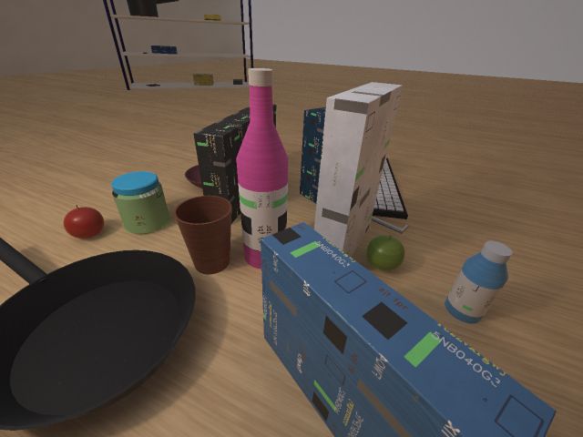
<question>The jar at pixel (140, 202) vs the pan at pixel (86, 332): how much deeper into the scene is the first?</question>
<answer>approximately 14.4 centimeters</answer>
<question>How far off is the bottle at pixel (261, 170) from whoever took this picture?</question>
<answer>approximately 37.2 centimeters</answer>
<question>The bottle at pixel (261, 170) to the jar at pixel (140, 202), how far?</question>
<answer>approximately 27.2 centimeters</answer>
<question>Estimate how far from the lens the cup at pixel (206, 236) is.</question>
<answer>approximately 40.3 centimeters</answer>
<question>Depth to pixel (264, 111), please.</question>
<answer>approximately 35.2 centimeters</answer>
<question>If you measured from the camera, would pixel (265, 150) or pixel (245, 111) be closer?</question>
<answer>pixel (265, 150)</answer>
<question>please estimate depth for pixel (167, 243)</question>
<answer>approximately 52.1 centimeters</answer>
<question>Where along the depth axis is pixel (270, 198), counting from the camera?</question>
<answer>approximately 39.8 centimeters</answer>
